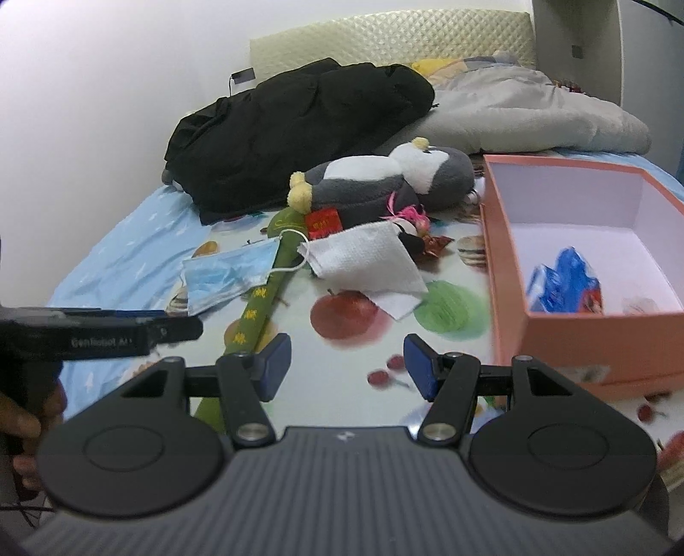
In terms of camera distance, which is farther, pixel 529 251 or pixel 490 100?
pixel 490 100

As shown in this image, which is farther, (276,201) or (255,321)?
(276,201)

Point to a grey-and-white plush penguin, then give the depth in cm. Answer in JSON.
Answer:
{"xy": [385, 184], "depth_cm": 47.6}

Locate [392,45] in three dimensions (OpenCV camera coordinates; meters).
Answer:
(0.270, -1.304, 1.557)

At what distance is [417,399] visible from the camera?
273 mm

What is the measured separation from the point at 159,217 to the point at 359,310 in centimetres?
68.1

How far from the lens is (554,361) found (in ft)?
0.636

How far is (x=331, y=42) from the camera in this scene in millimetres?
1586

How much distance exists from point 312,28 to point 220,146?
149.8 centimetres

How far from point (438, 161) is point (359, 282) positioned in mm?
246

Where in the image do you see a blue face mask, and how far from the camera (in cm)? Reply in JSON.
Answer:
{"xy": [227, 278], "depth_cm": 44.3}

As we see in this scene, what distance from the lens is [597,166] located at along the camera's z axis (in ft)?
1.209

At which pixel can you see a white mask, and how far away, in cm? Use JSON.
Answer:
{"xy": [364, 261], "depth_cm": 37.5}

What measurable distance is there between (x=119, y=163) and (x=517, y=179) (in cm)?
165.0

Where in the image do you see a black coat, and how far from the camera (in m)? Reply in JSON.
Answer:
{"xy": [299, 124], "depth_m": 0.632}

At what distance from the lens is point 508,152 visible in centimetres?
69.1

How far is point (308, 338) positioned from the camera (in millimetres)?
360

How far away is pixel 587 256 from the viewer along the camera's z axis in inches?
14.71

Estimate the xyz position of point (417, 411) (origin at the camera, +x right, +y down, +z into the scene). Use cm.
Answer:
(6.4, 13.3, 26.2)

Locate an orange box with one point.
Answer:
[505,257]

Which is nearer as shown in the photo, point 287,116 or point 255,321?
point 255,321

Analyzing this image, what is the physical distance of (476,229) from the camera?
1.584 ft

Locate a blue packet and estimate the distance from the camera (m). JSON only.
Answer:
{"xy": [564, 287], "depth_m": 0.270}
